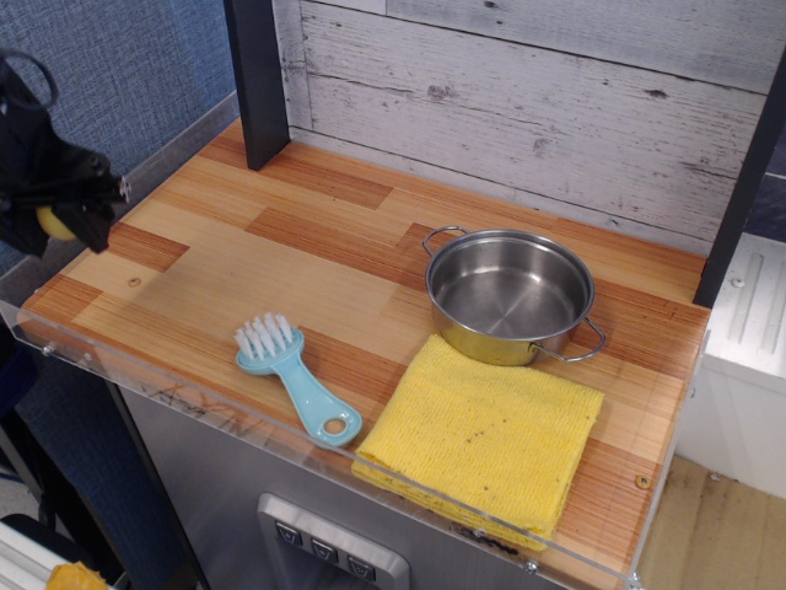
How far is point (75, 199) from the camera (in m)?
0.370
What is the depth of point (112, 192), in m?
0.374
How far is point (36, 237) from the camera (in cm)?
41.6
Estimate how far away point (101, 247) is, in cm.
40.8
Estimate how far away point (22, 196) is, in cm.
38.0
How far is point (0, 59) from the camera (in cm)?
34.0
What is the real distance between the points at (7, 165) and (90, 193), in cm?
4.1
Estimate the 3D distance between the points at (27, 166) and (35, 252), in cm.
7.3
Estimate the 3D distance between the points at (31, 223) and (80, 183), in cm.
6.0
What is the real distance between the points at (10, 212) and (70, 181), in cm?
5.9
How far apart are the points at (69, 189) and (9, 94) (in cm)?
5.1
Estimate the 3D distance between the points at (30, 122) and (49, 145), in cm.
1.4
